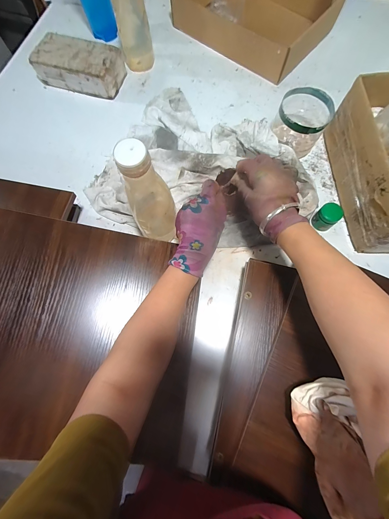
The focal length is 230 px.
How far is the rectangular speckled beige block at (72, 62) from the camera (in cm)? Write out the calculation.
Endpoints: (30, 53), (126, 76)
Physical size ≈ 24.9 cm
Size in pixels = √((126 - 30)² + (76 - 53)²) = 99 px
Depth = focal length · physical size / size in pixels = 230 · 24.9 / 99 = 57.8 cm
